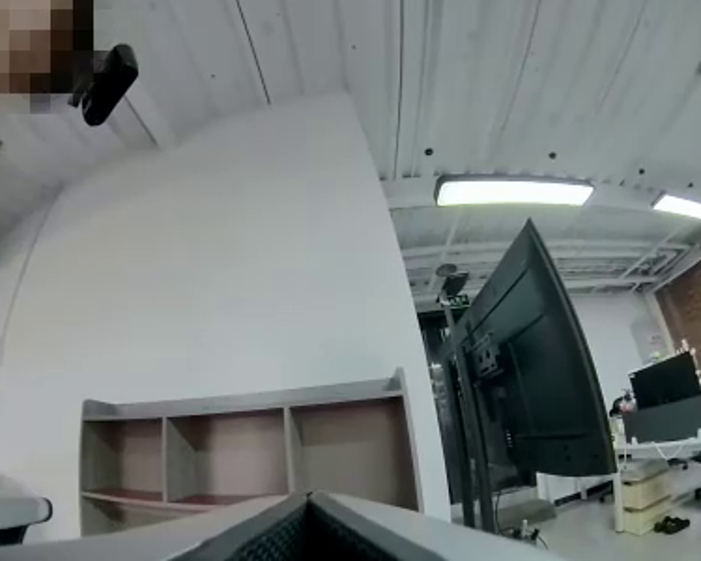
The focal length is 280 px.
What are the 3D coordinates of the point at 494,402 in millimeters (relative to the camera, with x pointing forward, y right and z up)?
(969, 571, -442)

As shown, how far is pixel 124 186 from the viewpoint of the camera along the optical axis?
4.015 ft

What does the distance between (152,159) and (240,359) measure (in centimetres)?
132.4

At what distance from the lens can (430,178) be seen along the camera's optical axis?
2.11 m

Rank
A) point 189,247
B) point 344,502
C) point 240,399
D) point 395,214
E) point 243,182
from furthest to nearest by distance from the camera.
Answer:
point 395,214 → point 243,182 → point 189,247 → point 240,399 → point 344,502

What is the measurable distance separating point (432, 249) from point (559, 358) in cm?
206.5

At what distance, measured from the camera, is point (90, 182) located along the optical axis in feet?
4.35

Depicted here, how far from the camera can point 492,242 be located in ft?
8.80

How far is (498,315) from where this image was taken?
3.182 ft

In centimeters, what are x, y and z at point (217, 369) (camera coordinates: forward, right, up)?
(69.7, -37.0, -23.7)

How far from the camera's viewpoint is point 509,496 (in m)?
2.39

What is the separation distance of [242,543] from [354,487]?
0.64m

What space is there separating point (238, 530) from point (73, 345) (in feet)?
4.08

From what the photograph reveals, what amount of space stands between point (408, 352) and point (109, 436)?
0.92m

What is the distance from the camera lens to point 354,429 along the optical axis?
61.6 centimetres

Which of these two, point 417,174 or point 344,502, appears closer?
point 344,502

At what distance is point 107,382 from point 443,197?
73.41 inches

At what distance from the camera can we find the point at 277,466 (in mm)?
570

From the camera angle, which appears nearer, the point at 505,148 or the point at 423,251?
the point at 505,148

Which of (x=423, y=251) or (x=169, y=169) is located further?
(x=423, y=251)

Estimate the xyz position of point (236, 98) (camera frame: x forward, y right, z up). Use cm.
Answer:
(143.2, -59.0, 104.9)

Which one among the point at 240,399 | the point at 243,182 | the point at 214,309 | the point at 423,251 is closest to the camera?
the point at 240,399

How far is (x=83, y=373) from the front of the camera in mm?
696
